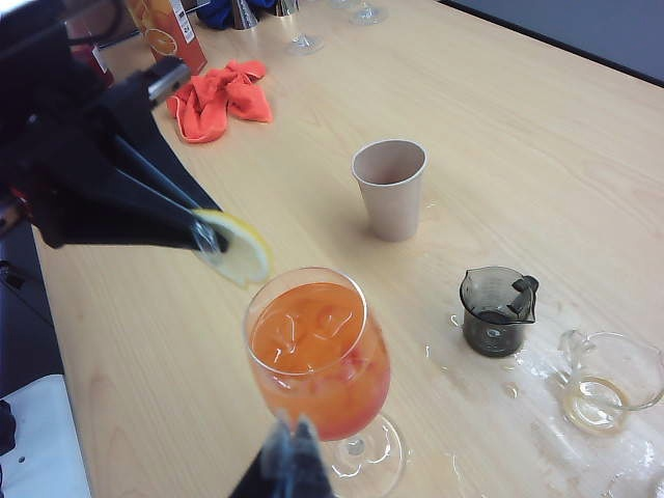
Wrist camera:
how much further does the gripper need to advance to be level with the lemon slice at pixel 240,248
12.3 cm.
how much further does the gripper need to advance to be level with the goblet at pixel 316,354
11.5 cm.
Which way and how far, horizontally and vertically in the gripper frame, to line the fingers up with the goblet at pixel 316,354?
Left 0.4 cm; down 9.1 cm.
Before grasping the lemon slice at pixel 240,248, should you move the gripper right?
No.
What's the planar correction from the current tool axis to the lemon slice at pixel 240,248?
Left 3.9 cm; down 3.3 cm.
